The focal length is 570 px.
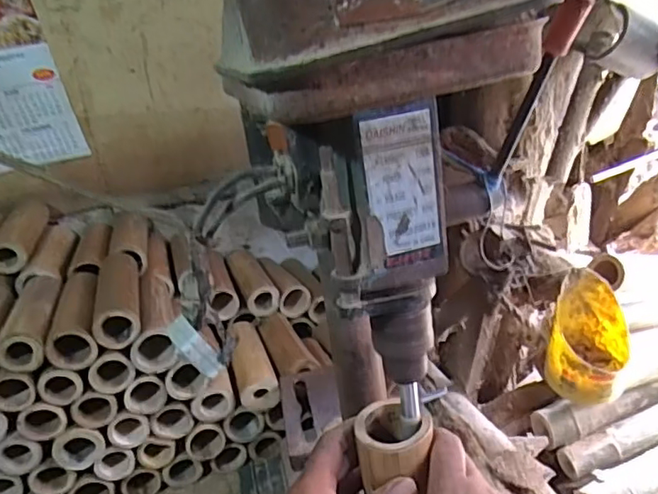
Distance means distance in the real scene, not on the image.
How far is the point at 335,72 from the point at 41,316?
57.6 centimetres

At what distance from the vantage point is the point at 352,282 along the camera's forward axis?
33.1cm

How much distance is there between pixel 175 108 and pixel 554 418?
2.445 feet

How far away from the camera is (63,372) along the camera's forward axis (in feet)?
2.168

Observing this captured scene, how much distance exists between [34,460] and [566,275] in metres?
0.687

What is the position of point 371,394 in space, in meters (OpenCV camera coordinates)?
(0.039, 0.135, 0.517)

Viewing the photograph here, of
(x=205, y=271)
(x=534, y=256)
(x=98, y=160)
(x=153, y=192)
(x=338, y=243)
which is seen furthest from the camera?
(x=153, y=192)

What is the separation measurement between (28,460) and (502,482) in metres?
0.574

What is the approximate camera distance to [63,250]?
86.6 cm

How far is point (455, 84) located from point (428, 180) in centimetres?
6.6

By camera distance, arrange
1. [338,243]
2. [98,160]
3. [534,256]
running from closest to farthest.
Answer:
1. [338,243]
2. [534,256]
3. [98,160]

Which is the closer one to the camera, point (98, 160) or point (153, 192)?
point (98, 160)

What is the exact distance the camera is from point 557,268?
2.317ft

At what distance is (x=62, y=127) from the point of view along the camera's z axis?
86.7cm

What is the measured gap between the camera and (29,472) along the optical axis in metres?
0.696

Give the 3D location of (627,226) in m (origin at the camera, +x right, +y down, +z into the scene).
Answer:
(0.721, -0.050, 1.364)

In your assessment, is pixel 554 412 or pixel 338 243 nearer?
pixel 338 243

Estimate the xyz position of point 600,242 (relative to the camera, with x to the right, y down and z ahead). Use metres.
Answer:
(0.687, -0.012, 1.429)

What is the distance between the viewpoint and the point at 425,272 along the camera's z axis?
0.340 meters

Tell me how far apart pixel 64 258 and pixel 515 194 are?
0.678 metres

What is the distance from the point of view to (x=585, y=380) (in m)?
0.672

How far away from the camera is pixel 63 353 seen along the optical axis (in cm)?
65.8

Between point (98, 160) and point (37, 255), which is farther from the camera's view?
point (98, 160)
